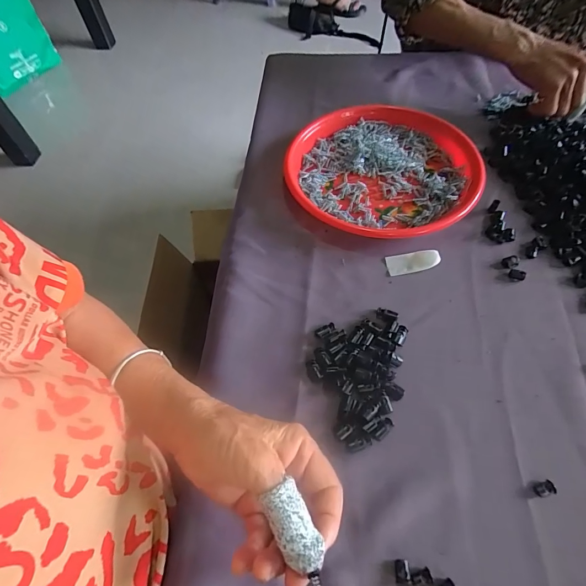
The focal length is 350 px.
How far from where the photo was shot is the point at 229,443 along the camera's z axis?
21.7cm

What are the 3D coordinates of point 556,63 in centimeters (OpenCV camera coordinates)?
(32.5, -28.3, 43.6)

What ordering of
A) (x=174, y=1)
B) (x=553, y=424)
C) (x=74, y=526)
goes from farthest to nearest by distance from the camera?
1. (x=174, y=1)
2. (x=553, y=424)
3. (x=74, y=526)

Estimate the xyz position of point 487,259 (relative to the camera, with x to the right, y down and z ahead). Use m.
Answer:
(0.214, -0.037, 0.388)

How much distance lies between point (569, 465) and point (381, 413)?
0.15 m

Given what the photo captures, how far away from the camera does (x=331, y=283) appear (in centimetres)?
38.6

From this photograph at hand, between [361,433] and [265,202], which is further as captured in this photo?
[265,202]

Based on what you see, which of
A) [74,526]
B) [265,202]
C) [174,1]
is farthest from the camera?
[174,1]

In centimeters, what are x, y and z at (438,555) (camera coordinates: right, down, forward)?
(10.6, 19.1, 25.7)

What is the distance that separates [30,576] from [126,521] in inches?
2.88

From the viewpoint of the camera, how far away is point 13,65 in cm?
148.0

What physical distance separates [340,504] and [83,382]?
0.18 m

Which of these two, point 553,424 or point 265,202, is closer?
point 553,424

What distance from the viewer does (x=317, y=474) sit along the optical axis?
0.760 feet

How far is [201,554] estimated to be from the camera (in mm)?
259

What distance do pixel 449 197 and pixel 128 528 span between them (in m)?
0.44

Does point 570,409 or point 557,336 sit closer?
point 570,409

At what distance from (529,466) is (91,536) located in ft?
1.04

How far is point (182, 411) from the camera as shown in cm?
23.8

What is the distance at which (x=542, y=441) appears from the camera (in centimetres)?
29.1

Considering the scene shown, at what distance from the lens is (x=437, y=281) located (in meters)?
0.38

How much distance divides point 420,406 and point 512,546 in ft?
0.36

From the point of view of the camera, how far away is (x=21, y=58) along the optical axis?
1502 mm
